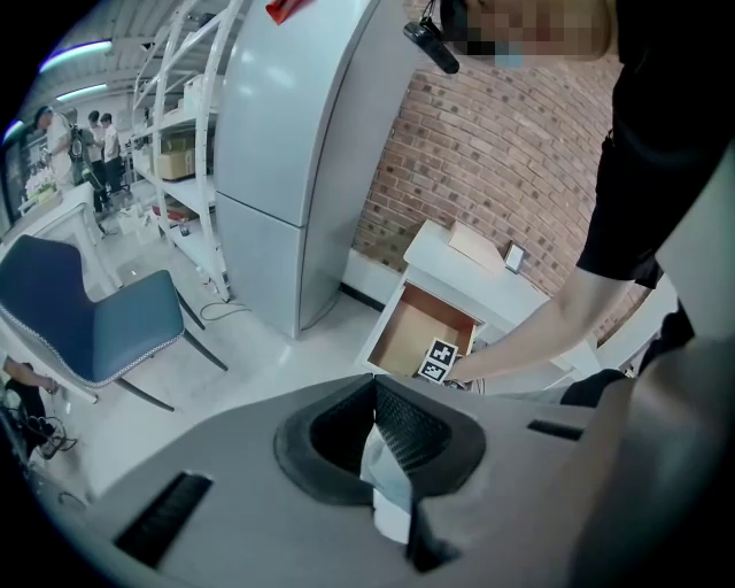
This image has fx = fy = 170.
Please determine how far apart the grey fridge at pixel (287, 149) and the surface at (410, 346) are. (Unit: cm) I get 71.0 cm.
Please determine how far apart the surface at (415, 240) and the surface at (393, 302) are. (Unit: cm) I get 21.8 cm.
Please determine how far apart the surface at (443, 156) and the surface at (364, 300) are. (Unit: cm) I get 105.3 cm.
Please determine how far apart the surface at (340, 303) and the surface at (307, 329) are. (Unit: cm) I get 32.2 cm.
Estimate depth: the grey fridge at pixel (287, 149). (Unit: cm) It's 36.4 cm away.
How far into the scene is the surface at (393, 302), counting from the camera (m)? About 0.556 m.
